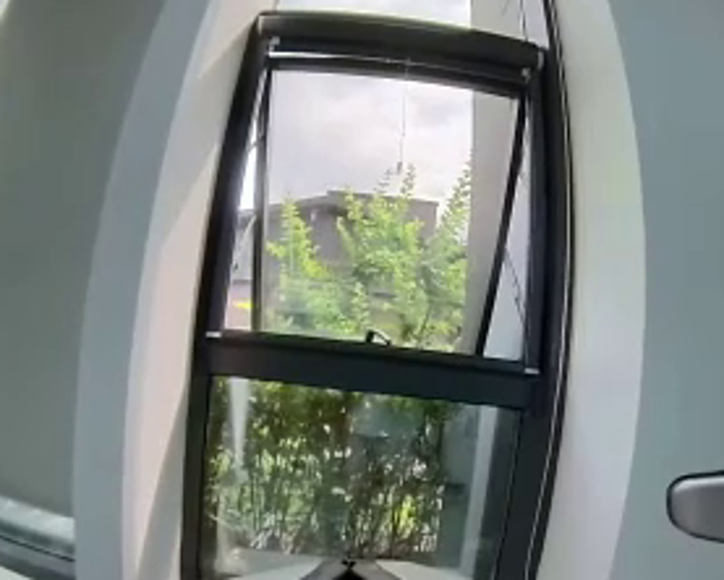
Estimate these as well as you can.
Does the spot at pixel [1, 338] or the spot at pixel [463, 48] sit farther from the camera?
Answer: The spot at pixel [463, 48].
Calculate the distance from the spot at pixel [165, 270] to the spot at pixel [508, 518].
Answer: 90.4 centimetres.
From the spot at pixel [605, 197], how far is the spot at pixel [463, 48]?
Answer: 53.3 centimetres.
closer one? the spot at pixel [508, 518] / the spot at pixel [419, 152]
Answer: The spot at pixel [508, 518].
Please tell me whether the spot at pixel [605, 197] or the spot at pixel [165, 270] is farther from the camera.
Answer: The spot at pixel [605, 197].
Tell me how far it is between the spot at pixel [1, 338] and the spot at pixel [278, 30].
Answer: 97.2 centimetres.
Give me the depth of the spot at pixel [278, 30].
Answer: 93.5 centimetres.
